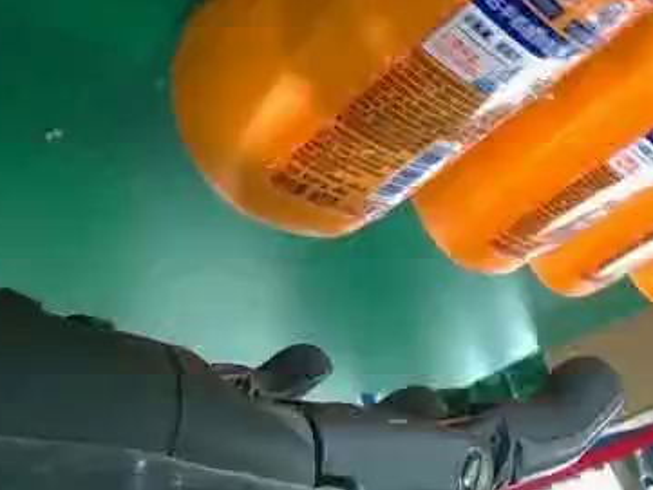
depth at point (245, 64): 22.2 cm.
camera range to point (485, 207): 30.3 cm.
point (321, 91) distance to camera: 21.0 cm.
depth of point (225, 223): 40.6 cm.
